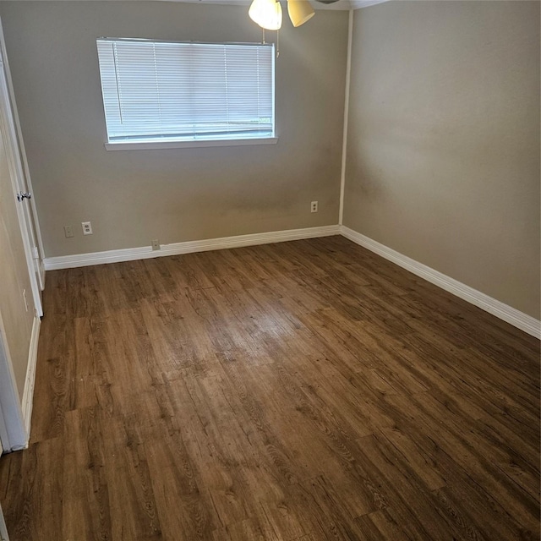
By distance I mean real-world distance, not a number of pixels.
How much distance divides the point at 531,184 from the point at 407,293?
121cm

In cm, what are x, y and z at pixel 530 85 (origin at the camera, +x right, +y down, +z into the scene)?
(162, -115, 281)

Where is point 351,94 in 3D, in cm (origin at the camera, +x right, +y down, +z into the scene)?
(83, -182, 467)

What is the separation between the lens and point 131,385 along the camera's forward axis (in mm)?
2543

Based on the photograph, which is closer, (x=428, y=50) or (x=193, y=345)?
(x=193, y=345)

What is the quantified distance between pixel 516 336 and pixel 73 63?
158 inches

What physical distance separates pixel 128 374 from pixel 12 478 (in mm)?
820

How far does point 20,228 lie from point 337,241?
10.2 feet

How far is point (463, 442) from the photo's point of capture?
6.95ft

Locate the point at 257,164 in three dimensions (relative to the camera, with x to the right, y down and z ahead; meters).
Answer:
(-0.13, -1.09, 4.64)

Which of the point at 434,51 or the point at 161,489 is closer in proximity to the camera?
the point at 161,489

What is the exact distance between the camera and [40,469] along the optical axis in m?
1.96

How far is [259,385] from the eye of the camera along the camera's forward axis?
2549 millimetres

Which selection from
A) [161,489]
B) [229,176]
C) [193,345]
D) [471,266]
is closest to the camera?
[161,489]

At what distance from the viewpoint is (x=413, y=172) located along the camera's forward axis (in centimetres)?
396

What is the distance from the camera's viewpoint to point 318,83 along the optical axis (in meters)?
4.60

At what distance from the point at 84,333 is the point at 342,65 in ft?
11.7

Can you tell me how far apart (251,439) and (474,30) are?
10.0ft

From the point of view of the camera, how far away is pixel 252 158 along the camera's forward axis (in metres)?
4.60

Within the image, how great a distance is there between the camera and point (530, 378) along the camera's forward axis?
2586mm

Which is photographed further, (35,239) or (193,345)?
(35,239)

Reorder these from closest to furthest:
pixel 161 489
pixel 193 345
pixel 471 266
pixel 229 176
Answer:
pixel 161 489, pixel 193 345, pixel 471 266, pixel 229 176

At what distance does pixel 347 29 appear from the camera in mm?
4500
